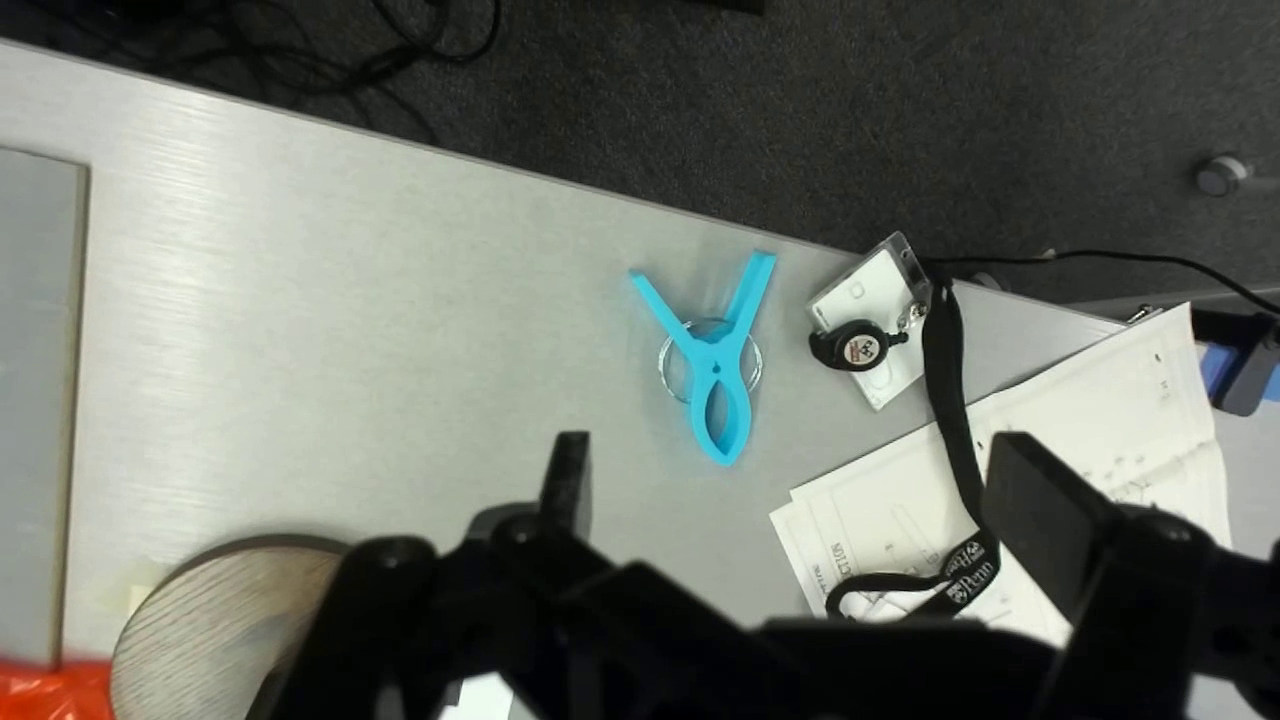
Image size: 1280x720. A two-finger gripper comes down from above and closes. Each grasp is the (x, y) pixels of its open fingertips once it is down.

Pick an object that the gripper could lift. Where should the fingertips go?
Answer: [[923, 551], [945, 613]]

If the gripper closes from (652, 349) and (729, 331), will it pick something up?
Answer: No

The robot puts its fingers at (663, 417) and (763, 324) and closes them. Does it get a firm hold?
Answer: No

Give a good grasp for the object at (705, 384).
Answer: [[666, 373], [754, 354]]

